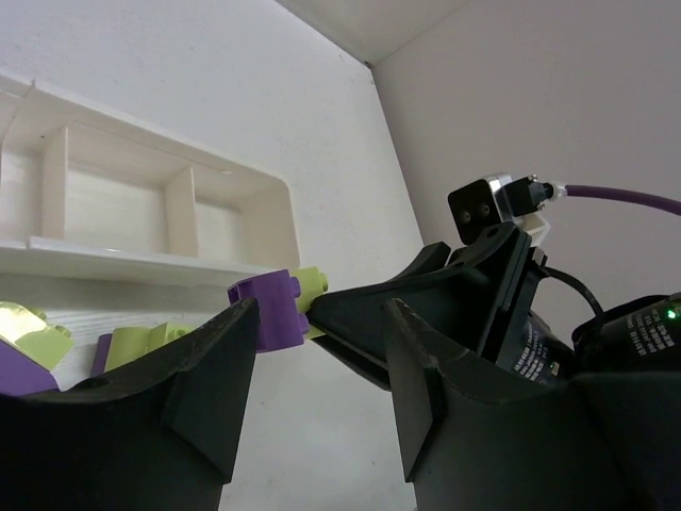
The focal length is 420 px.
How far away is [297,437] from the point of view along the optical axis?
1.226 ft

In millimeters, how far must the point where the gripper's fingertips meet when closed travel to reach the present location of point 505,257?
115

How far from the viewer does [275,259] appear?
14.49 inches

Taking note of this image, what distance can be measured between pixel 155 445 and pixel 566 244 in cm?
70.2

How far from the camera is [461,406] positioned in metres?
0.061

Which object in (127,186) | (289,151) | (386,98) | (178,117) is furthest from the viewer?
(386,98)

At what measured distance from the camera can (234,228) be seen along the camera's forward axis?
15.14 inches

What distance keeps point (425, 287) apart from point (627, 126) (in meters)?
0.585

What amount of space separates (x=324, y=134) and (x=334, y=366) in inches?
12.58

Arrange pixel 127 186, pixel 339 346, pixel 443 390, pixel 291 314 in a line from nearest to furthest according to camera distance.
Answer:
pixel 443 390, pixel 291 314, pixel 339 346, pixel 127 186

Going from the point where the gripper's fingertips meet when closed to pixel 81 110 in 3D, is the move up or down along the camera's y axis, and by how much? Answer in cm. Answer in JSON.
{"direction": "up", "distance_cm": 10.5}

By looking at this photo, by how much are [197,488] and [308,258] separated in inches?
15.07

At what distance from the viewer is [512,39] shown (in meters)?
0.695

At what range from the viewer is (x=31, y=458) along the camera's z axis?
0.145 ft

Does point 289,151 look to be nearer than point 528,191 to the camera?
No

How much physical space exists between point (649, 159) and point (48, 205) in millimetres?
713

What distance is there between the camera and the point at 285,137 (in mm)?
503

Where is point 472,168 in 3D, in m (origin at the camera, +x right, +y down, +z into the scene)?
(0.231, -0.164, 0.736)

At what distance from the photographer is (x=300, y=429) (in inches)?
14.91

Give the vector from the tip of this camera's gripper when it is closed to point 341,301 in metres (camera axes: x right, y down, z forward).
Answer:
(0.005, 0.002, 0.042)

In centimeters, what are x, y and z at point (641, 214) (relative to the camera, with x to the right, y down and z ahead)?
(43.1, -6.8, 59.5)

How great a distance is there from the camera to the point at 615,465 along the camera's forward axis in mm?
33

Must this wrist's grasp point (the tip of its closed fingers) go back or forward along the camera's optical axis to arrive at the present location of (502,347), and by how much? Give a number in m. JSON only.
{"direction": "forward", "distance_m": 0.057}

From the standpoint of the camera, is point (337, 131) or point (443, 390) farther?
point (337, 131)

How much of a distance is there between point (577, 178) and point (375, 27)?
17.04 inches

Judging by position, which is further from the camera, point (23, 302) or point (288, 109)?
point (288, 109)

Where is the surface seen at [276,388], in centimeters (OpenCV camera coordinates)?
(-6.0, 11.3, 37.1)
